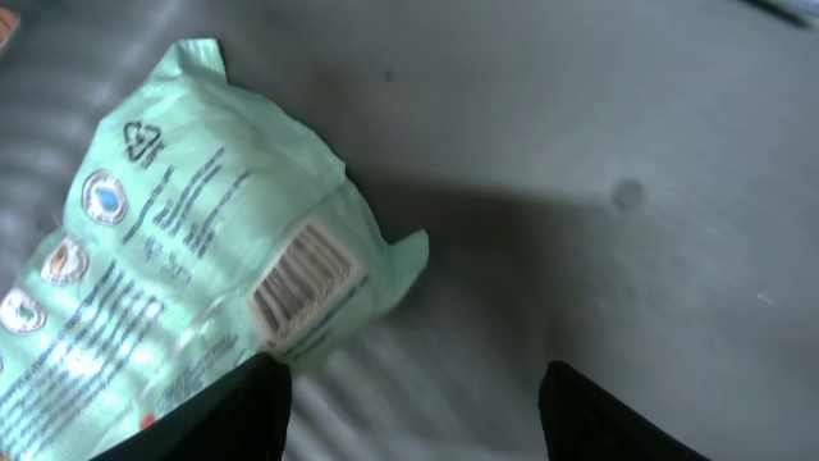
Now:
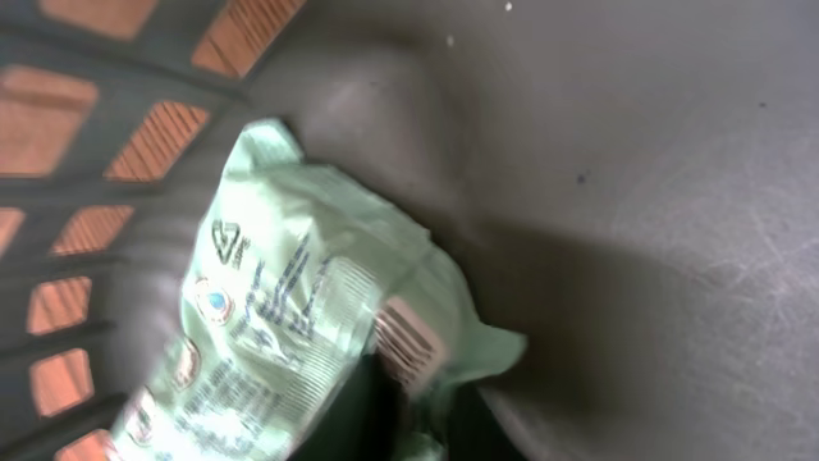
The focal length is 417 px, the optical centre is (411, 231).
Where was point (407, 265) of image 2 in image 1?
moved
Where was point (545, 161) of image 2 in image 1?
[358, 63]
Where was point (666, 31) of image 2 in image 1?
out of view
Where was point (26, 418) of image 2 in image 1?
out of view
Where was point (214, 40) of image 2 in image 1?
out of view
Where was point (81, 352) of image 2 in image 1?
out of view
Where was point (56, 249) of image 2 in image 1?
out of view
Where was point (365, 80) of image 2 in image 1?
out of view
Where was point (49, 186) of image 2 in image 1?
out of view
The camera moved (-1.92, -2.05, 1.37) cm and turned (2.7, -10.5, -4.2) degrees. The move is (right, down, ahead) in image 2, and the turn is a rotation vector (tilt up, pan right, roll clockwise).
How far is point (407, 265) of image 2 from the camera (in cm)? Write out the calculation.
Same point in image 1: it moved, so can't triangulate
Depth ≈ 8.6 cm
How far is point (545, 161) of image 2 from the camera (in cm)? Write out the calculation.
Same point in image 1: (358, 63)
Lens distortion: small
Without the rotation = (358, 63) rotated by (-2.7, 10.5, 4.2) degrees = (446, 85)
Shift in x = 446 - 545 = -99 px
Pixels from centre = 446 - 411 = 35 px
Depth = (focal length · move right - pixels from centre · move ahead) / shift = (417 · (-1.92) - 35 · 1.37) / (-99) = (-800.64 - 47.95) / (-99) = -848.59 / (-99) = 8.6 cm
